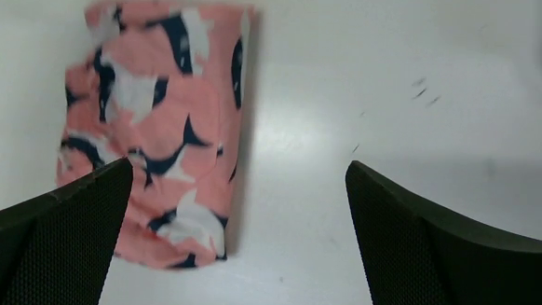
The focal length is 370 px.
Operator question: is the shorts at (155, 124) on the right of the gripper?
1) No
2) Yes
Answer: 1
Would the gripper still be short of the shorts at (155, 124) after advancing 0.4m in the direction it points?
1) No
2) Yes
Answer: 1
